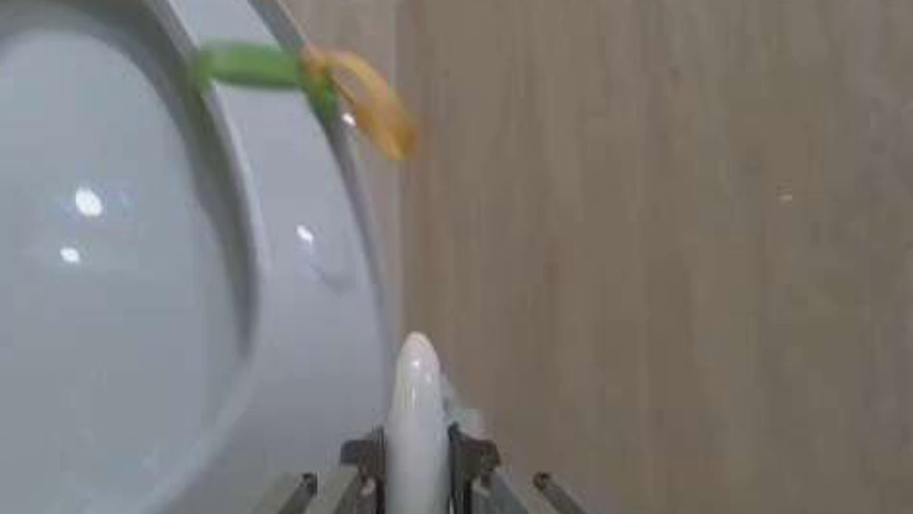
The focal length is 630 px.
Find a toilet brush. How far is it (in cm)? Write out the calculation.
Location: (415, 409)
Edge pixels: (384, 433), (448, 433)
Size in pixels = 448 - 384 = 64 px
Actual size ~ 2.0 cm
Distance = focal length * actual size / size in pixels = 630 * 2.0 / 64 = 19.7 cm
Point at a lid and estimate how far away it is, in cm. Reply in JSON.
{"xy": [37, 293], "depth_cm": 37.3}
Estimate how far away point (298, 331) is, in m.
0.38
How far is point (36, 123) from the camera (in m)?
0.41
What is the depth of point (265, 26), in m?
0.49
